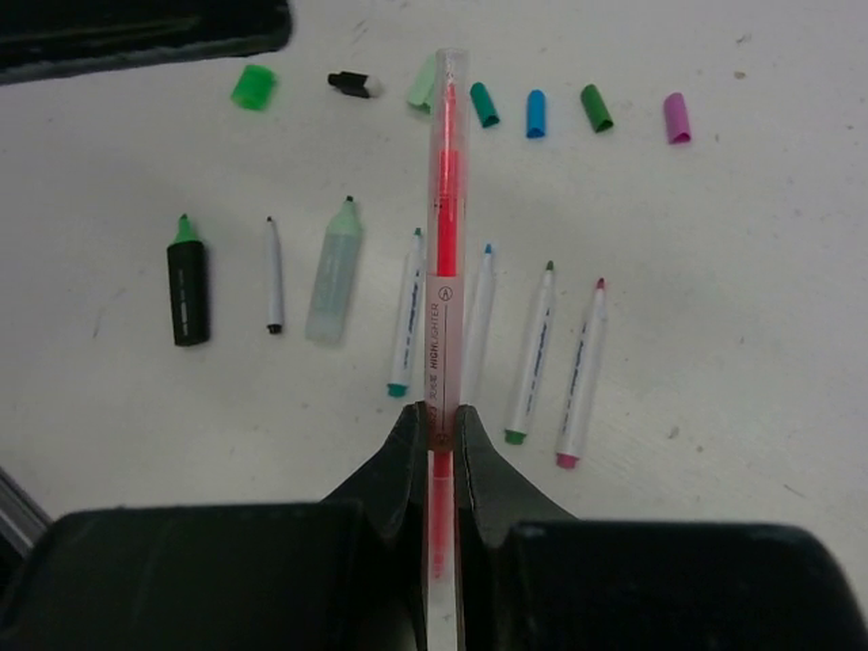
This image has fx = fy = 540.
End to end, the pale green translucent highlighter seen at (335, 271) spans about 4.0 in.
